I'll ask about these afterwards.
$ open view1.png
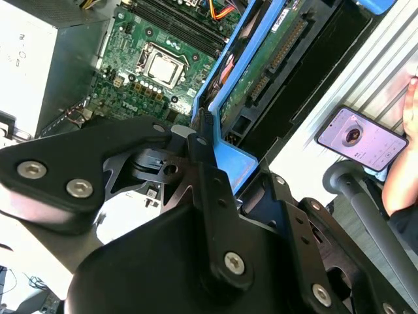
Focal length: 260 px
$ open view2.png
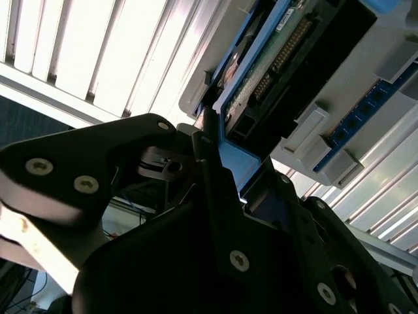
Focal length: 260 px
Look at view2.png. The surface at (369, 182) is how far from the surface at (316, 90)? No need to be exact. around 10 in
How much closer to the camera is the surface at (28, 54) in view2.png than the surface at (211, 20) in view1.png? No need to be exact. 5 in
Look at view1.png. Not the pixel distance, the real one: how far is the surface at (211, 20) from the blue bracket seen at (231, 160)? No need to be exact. around 12 in
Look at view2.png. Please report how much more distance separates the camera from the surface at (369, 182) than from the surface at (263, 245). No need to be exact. around 9 in
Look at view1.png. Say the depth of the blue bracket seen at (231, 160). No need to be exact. around 5 in
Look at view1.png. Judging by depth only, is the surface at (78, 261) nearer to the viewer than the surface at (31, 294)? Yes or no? yes
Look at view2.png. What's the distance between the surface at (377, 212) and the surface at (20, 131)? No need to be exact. around 57 in
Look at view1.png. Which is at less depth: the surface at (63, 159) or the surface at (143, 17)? the surface at (63, 159)
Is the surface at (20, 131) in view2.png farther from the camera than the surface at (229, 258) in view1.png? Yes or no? yes
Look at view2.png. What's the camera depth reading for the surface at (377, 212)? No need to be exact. around 13 in
